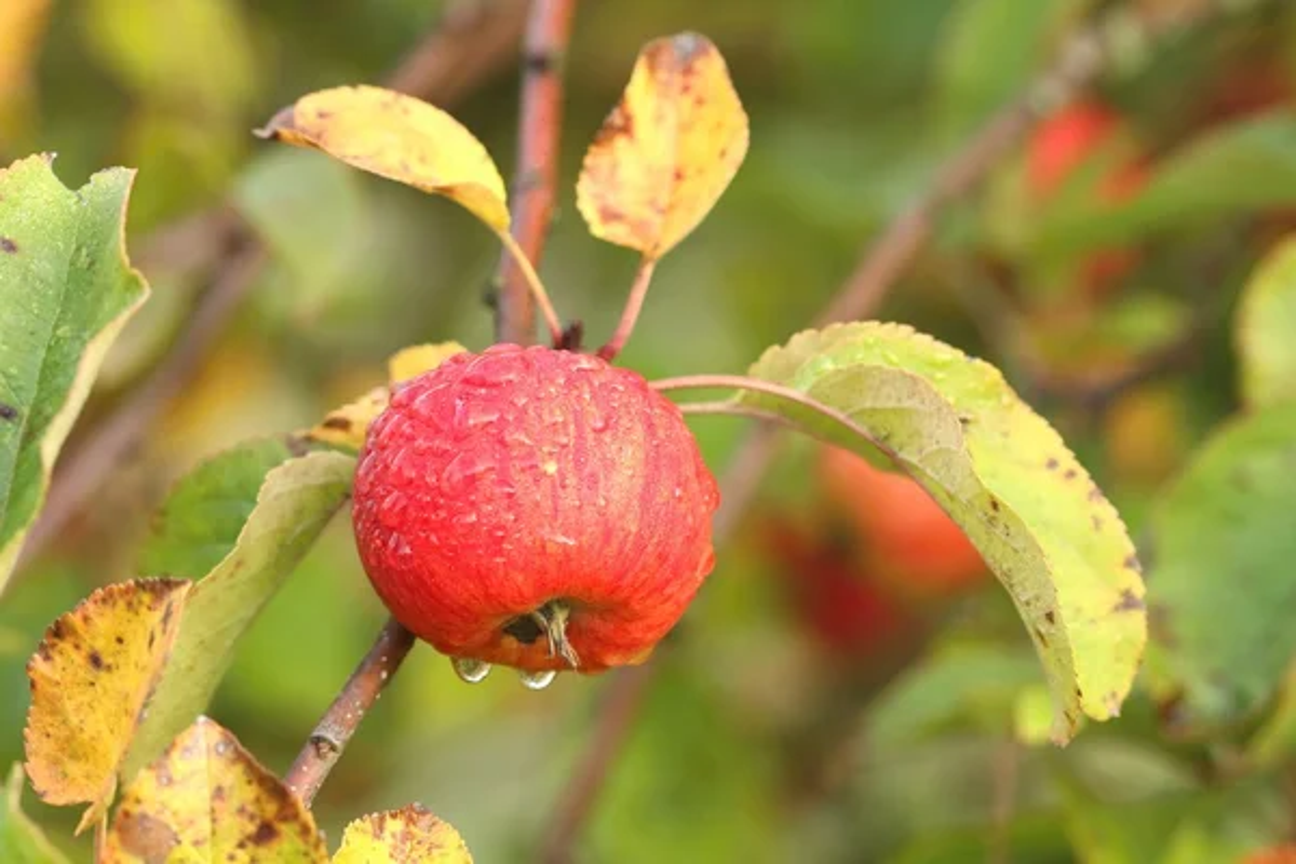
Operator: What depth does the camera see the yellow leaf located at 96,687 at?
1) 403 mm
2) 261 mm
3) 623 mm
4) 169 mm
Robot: 1) 403 mm
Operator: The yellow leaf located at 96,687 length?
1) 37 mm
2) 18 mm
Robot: 1) 37 mm
